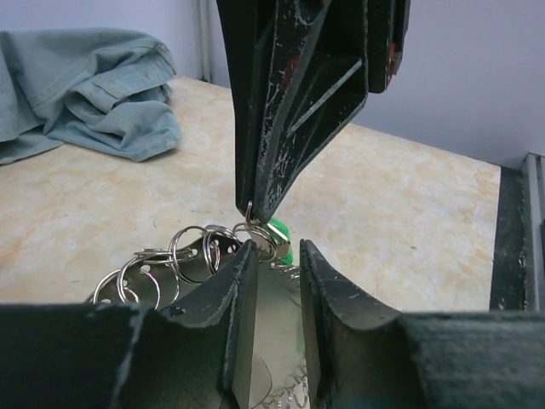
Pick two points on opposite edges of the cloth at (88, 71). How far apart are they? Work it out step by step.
Physical size ≈ 18.5 cm
Edges: (88, 29), (90, 148)
Size in pixels = sqrt((90 - 88)^2 + (148 - 29)^2) = 119 px
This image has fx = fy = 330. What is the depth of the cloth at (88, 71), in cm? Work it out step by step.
Depth = focal length * physical size / size in pixels = 330 * 18.5 / 119 = 51.3 cm
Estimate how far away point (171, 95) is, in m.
0.709
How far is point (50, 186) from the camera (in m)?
0.438
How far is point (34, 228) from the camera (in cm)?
37.5
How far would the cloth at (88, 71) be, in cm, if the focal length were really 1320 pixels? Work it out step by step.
Depth = focal length * physical size / size in pixels = 1320 * 18.5 / 119 = 205.2 cm
